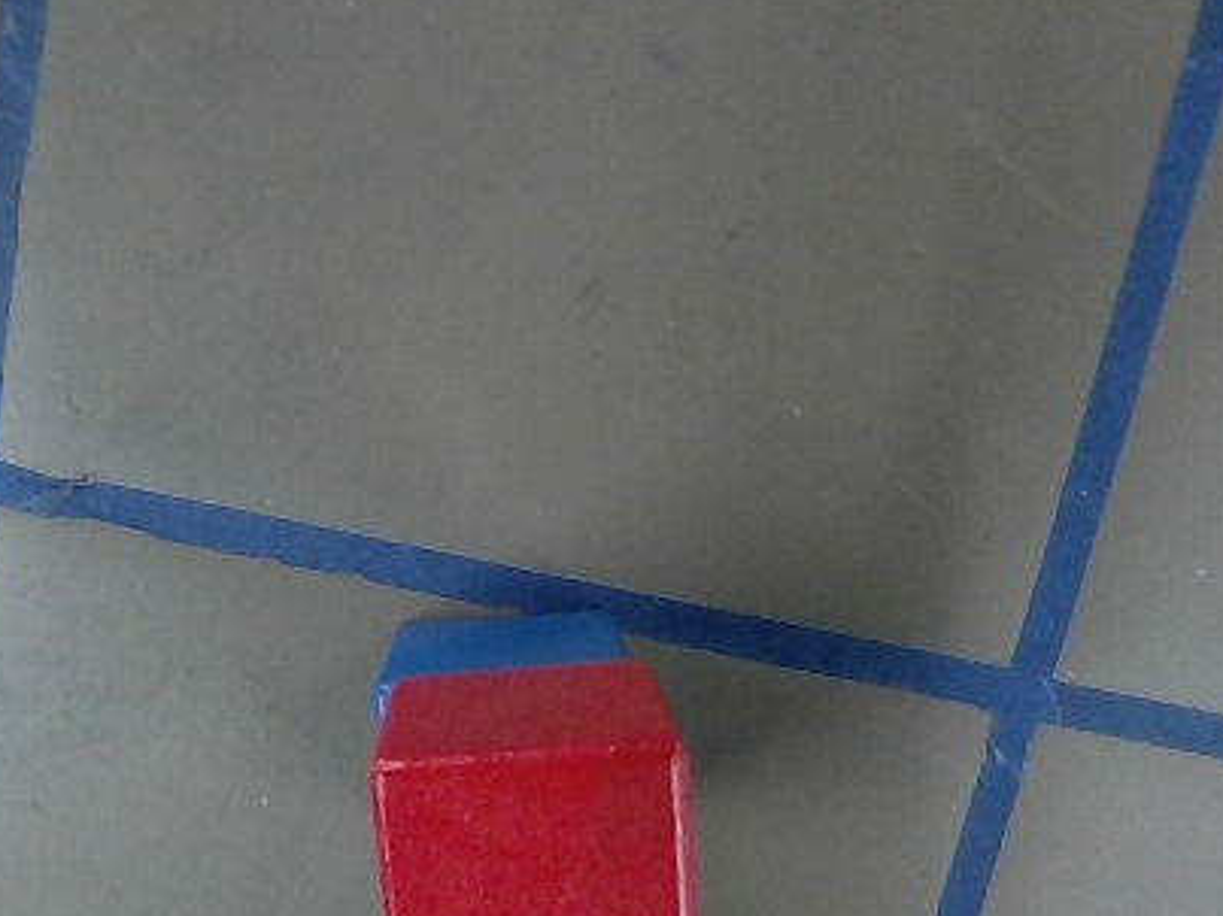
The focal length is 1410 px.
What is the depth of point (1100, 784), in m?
0.32
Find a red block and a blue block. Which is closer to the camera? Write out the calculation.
Red block: pixel (529, 787), depth ≈ 21.9 cm
Blue block: pixel (435, 647), depth ≈ 29.1 cm
Comparison: 21.9 < 29.1
Closer to the camera: red block
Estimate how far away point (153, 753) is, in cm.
32.1
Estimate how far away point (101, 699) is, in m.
0.32
